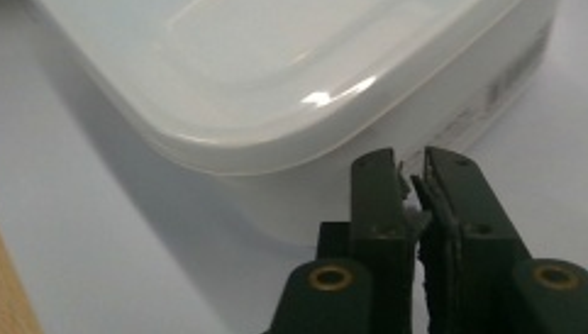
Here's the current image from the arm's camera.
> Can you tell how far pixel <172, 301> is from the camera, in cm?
15.4
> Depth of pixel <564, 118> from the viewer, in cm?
14.4
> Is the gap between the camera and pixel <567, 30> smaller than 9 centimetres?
no
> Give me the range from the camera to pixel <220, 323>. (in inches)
5.8
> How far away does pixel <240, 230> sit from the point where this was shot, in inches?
6.2
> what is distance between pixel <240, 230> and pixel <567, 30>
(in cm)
11.9
